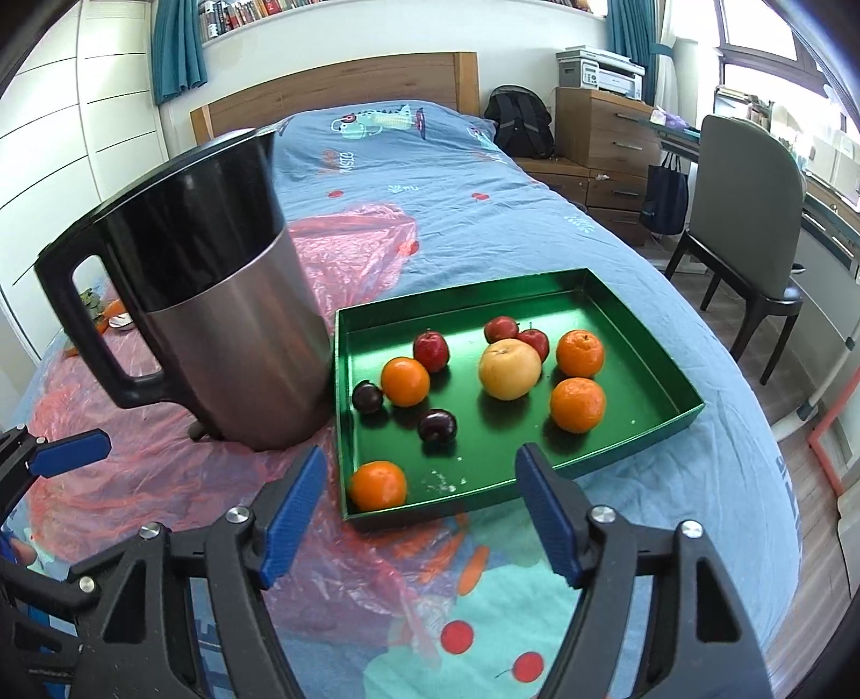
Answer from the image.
**Question:** Need depth of the shallow green metal tray located at (652, 401) from the camera.
**Answer:** 24.6 cm

**Question:** Need depth of the steel-and-black kettle located at (195, 248) from the camera.
**Answer:** 14.4 cm

**Question:** Need depth of the blue bedspread located at (488, 222) from the camera.
**Answer:** 53.9 cm

**Question:** Need depth of the yellow apple located at (509, 367) from the camera.
**Answer:** 24.8 cm

**Question:** How wide do my fingers need to spread to hold the yellow apple located at (509, 367)?
**Answer:** 4.8 cm

**Question:** What's the 3D distance the blue bedspread located at (488, 222) to the shallow green metal tray located at (652, 401)?
**Answer:** 41.7 cm

